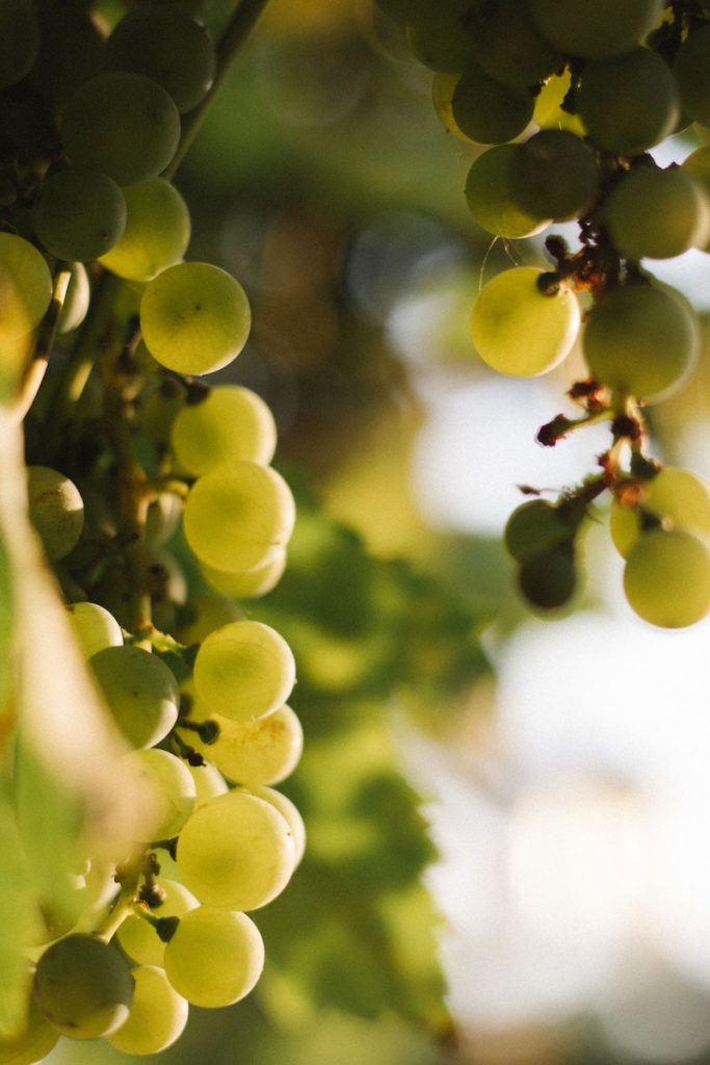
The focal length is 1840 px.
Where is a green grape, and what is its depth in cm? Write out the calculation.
Pixel: (121, 126)
Edges: (64, 106), (176, 147)
Size in the image = √((176 − 64)² + (147 − 106)²) = 119 px
Real size ≈ 1.5 cm
Distance = focal length × real size / size in the image = 1840 × 1.5 / 119 = 23.2 cm
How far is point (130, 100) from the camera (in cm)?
23.2
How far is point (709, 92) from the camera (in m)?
0.222
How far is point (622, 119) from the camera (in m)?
0.213
